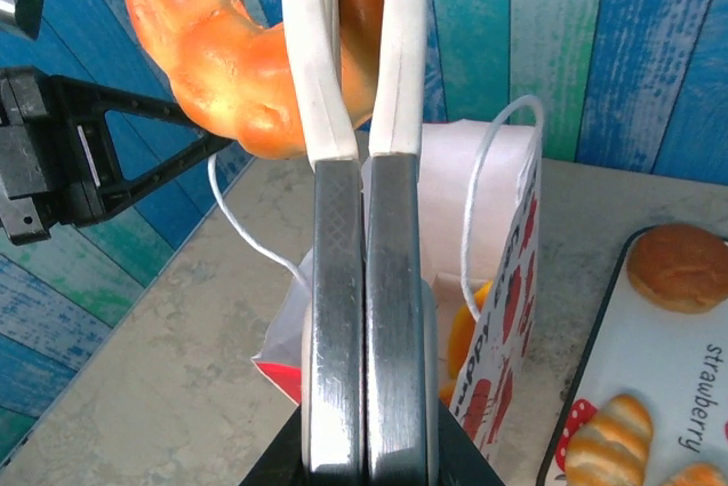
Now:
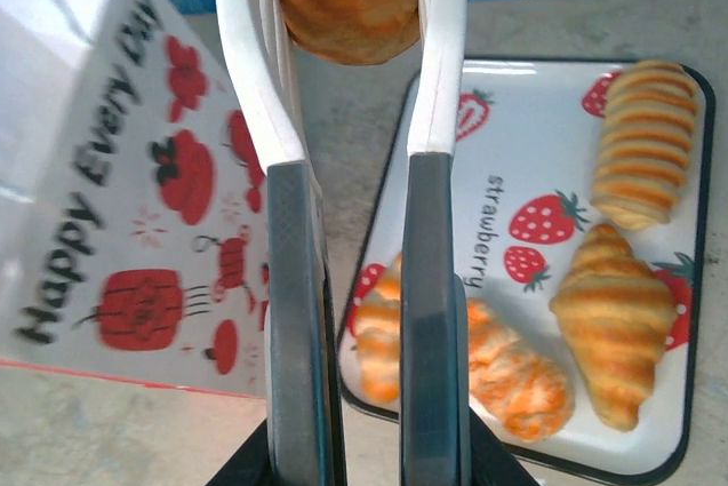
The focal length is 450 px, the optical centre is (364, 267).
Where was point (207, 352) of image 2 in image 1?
hidden
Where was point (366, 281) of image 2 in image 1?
[574, 414]
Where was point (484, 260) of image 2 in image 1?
[701, 424]
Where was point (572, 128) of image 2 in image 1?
out of view
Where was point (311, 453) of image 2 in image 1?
moved
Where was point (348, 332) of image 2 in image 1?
[554, 460]
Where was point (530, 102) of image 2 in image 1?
out of view
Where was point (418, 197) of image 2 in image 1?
moved
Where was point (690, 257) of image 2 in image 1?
out of view
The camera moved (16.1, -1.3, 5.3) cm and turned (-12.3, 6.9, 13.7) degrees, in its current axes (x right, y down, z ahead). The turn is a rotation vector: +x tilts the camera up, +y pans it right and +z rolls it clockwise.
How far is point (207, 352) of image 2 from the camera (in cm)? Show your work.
Same point in image 1: hidden, so can't triangulate
Depth by eye ~ 29.4 cm
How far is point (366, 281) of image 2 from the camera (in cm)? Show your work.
Same point in image 1: (574, 414)
Lens distortion: small
With the camera's turn undone = (574, 414) rotated by (12.3, -6.9, -13.7) degrees = (521, 266)
Parallax in x = 521 - 366 = 155 px
Pixels from centre = 521 - 364 = 157 px
Depth = (focal length * move right - pixels from centre * move ahead) / parallax = (450 * 16.1 - 157 * 5.3) / 155 = (7245 - 832.1) / 155 = 6412.9 / 155 = 41.4 cm
